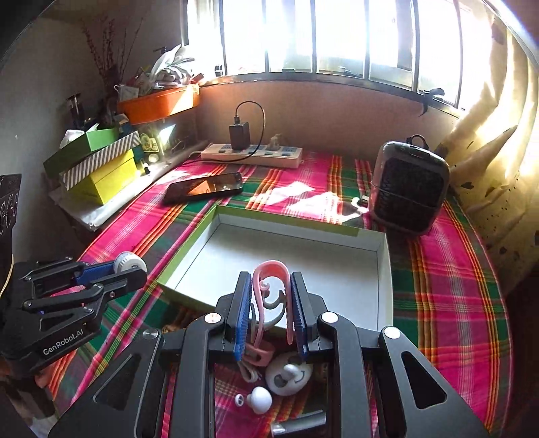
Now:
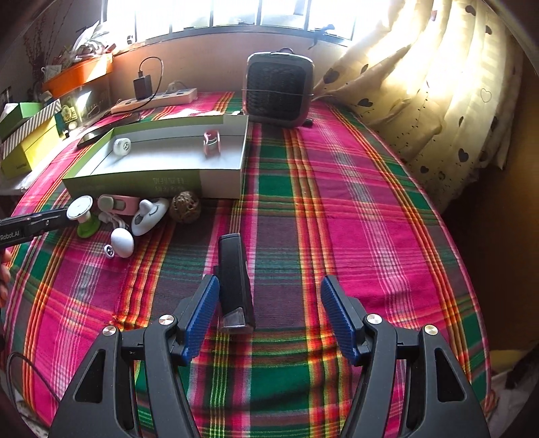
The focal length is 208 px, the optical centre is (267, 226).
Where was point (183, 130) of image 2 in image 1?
[308, 233]
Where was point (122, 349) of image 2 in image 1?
on the gripper
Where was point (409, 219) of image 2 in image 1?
[490, 357]
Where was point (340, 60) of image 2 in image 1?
[450, 136]
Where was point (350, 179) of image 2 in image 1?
[460, 318]
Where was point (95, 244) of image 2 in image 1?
[216, 381]
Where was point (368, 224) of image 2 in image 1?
[462, 371]
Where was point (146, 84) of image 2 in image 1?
[244, 133]
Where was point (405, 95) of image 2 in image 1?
[503, 179]
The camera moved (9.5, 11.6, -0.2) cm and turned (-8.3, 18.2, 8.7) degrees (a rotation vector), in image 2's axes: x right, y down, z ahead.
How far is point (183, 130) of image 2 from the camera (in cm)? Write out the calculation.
Same point in image 1: (308, 233)
Lens distortion: too large to triangulate
Estimated depth: about 27.8 cm
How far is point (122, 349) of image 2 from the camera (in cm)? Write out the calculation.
Same point in image 1: it moves with the camera, so can't triangulate
Estimated depth: about 5.6 cm
